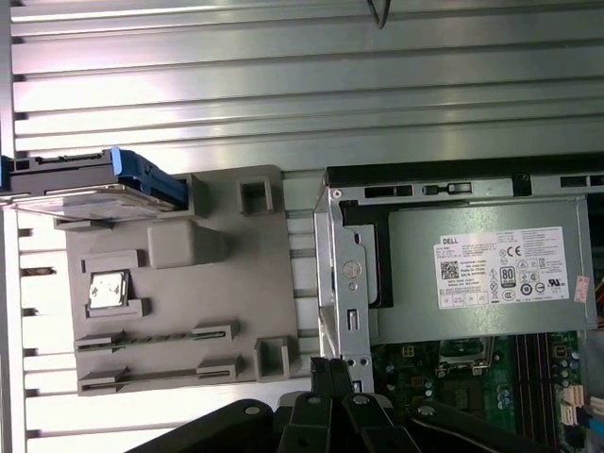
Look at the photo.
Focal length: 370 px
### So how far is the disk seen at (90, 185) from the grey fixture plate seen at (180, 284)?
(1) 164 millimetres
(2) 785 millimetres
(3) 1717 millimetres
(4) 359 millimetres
(1) 164 millimetres

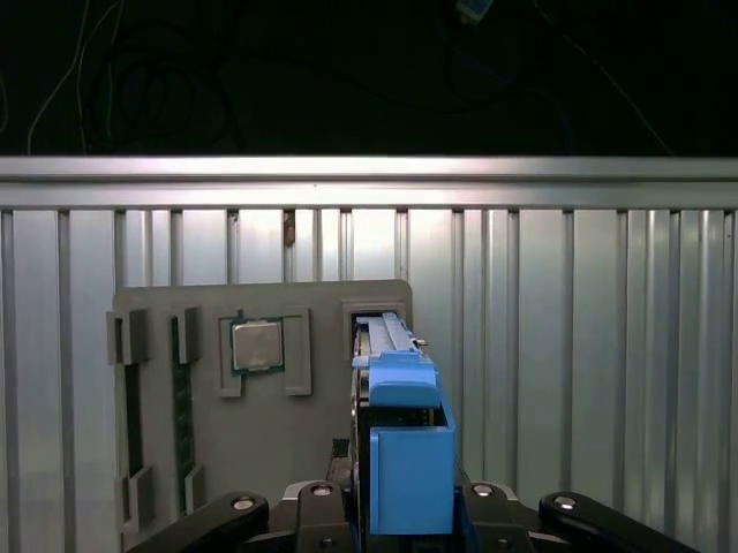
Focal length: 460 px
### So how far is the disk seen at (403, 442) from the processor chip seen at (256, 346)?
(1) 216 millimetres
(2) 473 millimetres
(1) 216 millimetres

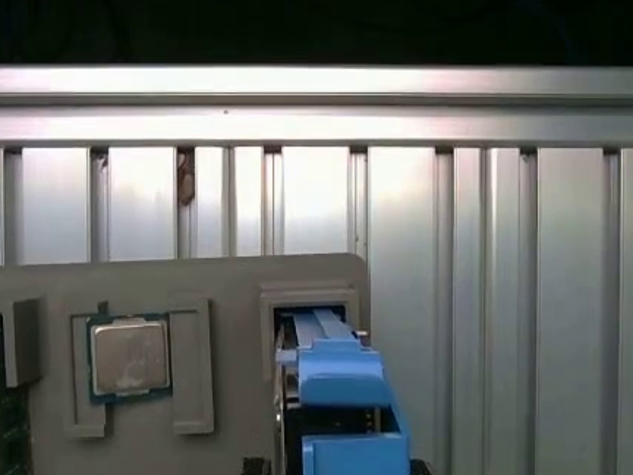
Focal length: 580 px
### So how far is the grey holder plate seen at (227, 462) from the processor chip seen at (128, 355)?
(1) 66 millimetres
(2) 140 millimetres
(1) 66 millimetres

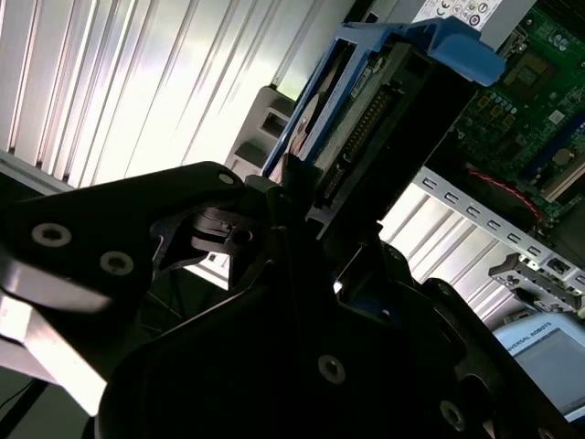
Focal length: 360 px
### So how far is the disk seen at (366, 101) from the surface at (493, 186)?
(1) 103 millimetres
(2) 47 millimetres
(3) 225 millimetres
(3) 225 millimetres

